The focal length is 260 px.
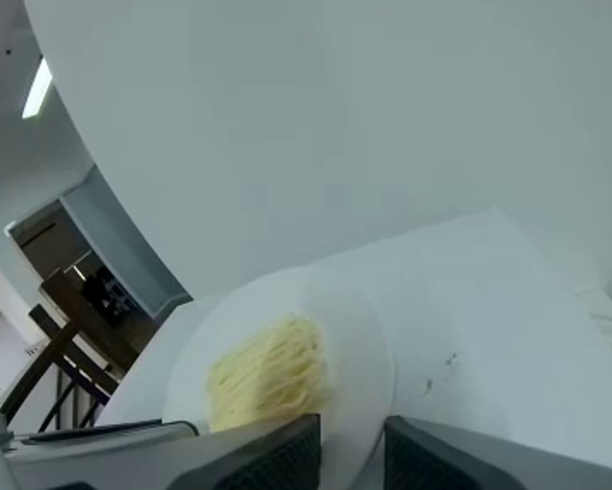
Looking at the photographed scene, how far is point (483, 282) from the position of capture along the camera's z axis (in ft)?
0.499

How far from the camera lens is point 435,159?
305 mm

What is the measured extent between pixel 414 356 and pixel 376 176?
26.6 centimetres

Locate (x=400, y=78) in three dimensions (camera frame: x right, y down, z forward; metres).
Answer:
(0.103, -0.200, 0.275)

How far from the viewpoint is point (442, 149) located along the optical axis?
0.972 ft

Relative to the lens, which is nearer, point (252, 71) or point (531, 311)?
point (531, 311)

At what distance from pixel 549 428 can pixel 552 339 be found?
5.1cm

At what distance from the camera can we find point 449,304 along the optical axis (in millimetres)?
152

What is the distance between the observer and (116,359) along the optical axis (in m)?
1.378

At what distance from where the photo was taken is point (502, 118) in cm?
25.0

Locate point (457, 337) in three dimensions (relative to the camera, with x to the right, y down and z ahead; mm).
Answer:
(86, 51, 126)

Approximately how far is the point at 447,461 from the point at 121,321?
5791mm

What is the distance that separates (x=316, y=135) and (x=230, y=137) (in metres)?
0.132

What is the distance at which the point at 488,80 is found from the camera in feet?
0.781

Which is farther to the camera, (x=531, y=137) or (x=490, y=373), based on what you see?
(x=531, y=137)

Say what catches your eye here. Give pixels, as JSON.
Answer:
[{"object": "plate", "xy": [359, 345]}]

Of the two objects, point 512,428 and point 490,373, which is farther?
point 490,373

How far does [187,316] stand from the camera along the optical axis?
1.176 ft
